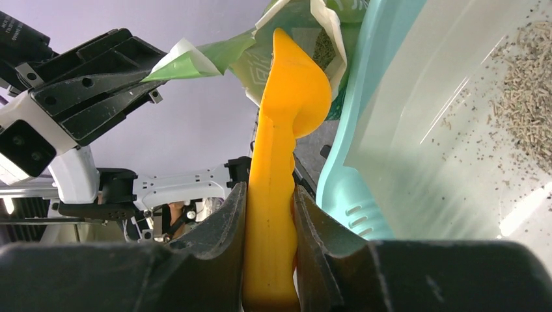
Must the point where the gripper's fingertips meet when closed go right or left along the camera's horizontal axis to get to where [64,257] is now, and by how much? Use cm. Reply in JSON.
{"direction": "left", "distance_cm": 2.3}

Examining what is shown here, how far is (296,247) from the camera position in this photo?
0.364ft

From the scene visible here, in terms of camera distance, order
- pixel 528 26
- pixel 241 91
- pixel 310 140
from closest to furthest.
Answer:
pixel 528 26 → pixel 310 140 → pixel 241 91

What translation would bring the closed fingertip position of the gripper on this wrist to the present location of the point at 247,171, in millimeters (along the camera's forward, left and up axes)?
(450, 57, -15)

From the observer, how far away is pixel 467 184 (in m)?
0.282

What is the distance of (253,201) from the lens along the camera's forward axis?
12.7 centimetres

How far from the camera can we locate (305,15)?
0.245 m

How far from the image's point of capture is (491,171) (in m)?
0.262

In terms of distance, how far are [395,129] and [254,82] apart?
0.587 feet

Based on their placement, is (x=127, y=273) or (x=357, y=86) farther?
(x=357, y=86)

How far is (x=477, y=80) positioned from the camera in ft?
0.897

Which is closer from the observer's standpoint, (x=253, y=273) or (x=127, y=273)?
(x=127, y=273)

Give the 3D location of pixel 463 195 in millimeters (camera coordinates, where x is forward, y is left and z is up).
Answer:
(286, -194, -40)

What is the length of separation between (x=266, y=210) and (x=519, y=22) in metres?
0.285

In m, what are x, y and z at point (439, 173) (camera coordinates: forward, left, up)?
(0.311, -0.184, -0.019)

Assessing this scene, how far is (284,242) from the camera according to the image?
0.366 ft

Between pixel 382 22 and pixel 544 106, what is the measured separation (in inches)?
5.50

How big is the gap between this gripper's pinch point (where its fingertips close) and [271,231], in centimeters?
3.7

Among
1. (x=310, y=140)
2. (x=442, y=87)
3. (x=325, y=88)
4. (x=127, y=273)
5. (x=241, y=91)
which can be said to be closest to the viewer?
(x=127, y=273)

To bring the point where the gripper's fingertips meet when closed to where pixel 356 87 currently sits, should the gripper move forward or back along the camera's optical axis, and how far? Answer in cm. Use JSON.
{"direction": "forward", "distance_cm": 8.9}

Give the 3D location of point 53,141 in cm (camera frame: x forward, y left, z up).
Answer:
(24.6, 19.6, 1.4)

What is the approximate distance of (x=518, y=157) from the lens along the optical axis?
24.2 cm

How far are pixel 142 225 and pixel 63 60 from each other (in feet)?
1.659

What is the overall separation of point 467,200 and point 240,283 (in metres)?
0.278

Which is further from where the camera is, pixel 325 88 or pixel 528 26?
pixel 528 26

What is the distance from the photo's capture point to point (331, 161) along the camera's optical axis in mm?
306

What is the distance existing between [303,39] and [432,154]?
0.197m
